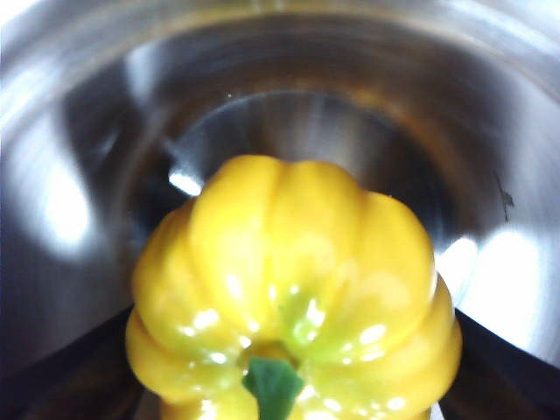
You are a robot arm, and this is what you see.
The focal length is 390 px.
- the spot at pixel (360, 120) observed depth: 14 centimetres
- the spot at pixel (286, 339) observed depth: 8 centimetres
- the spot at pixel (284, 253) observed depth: 8 centimetres
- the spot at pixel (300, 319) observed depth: 8 centimetres
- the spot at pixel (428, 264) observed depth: 8 centimetres
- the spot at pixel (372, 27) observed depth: 11 centimetres
